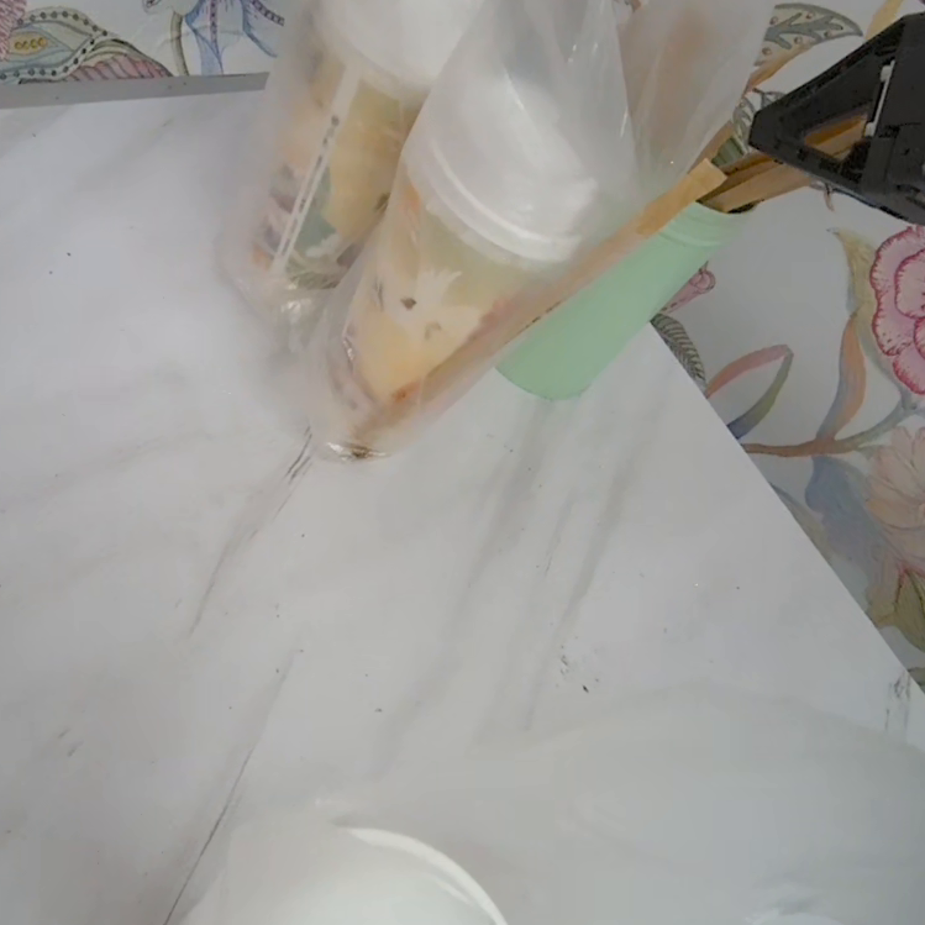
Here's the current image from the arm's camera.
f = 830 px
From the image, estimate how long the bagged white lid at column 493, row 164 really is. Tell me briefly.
It comes to about 73 millimetres.

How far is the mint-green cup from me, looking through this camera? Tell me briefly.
The depth is 520 millimetres.

